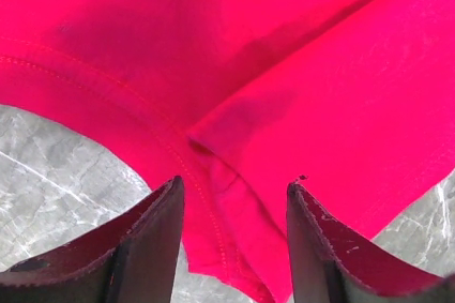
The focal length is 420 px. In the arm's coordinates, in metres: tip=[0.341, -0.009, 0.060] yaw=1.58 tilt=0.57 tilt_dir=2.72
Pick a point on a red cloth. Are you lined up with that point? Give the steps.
Red cloth: at (248, 38)
Spot straight below the gripper: (217, 155)
Gap right in the image ≈ 0.015 m
Gap up in the image ≈ 0.048 m
Image right, in the arm's axes = (cos(yaw), sin(yaw)) = (cos(1.58), sin(1.58)) = (-0.009, 1.000)
Image up, in the arm's axes = (-sin(yaw), cos(yaw)) = (-1.000, -0.009)
Move = gap right * image right + gap up * image up = 0.015 * (-0.009, 1.000) + 0.048 * (-1.000, -0.009) = (-0.048, 0.015) m
Goal = tip + move = (0.341, -0.009) + (-0.048, 0.015) = (0.293, 0.006) m
Length of the move = sqrt((-0.048)^2 + 0.015^2) = 0.050 m
Lined up (within 0.02 m)? 0.050 >= 0.02, so no
